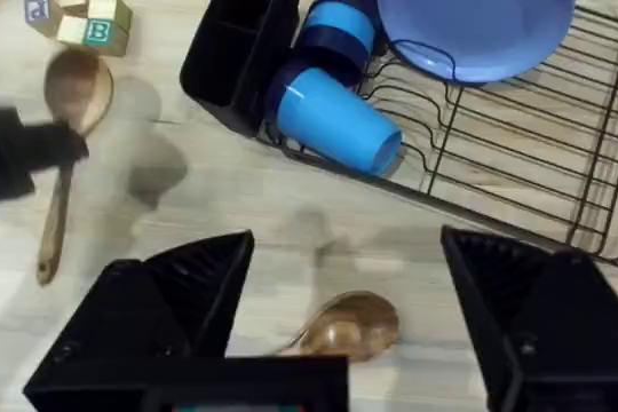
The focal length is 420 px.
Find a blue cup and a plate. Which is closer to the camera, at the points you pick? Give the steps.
Blue cup: at (319, 113), depth ≈ 37.7 cm
Plate: at (475, 40), depth ≈ 43.1 cm
Compare the depths: 37.7 < 43.1
Closer: blue cup
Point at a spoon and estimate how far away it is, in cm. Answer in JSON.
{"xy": [78, 79], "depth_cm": 40.5}
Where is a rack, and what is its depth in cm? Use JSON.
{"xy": [533, 152], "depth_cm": 47.1}
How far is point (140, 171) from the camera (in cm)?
47.4
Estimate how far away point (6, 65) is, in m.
0.494
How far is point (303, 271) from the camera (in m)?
0.456
